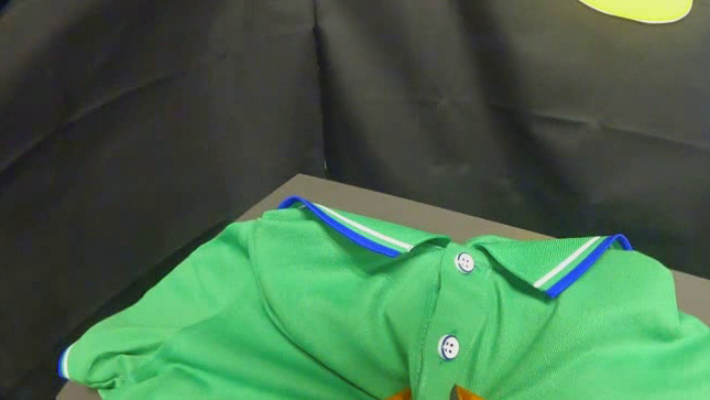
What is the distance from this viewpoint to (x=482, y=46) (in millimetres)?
635

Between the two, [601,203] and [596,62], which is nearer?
[596,62]

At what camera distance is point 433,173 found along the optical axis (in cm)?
83.5

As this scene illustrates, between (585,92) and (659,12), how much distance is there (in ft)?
0.909

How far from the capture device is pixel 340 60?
71.3cm

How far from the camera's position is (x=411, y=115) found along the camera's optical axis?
766mm

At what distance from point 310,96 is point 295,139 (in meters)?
0.109

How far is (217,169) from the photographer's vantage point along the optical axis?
2.226 feet

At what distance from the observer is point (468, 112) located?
729 mm

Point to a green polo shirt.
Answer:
(282, 358)

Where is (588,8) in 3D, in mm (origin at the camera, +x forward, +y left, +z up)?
(495, -399, 456)

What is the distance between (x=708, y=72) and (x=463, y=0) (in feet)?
1.700

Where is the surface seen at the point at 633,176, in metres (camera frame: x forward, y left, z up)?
(0.593, -0.571, 0.081)

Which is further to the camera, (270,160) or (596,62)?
(270,160)

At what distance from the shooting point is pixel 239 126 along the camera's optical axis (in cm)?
67.6

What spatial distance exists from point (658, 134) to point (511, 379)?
0.714 metres

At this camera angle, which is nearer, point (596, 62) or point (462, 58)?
point (596, 62)

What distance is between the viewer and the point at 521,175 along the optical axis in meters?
0.745
